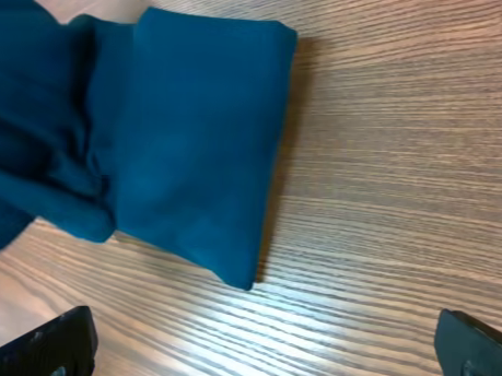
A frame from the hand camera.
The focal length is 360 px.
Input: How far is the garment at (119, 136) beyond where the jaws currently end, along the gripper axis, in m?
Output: 0.208 m
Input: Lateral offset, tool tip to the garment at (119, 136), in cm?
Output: 12.6 cm left
